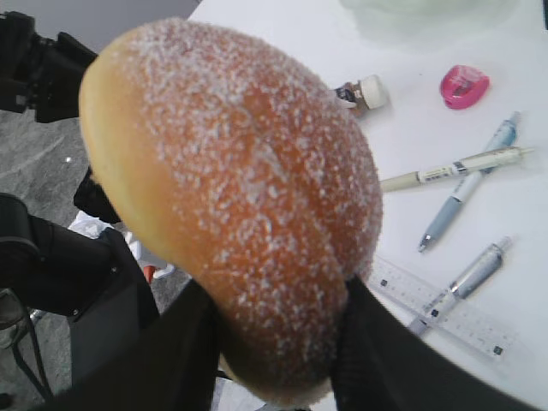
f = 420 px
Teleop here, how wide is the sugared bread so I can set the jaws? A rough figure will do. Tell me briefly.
About 0.08 metres across.
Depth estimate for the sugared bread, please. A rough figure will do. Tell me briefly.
The sugared bread sits about 0.08 metres away.
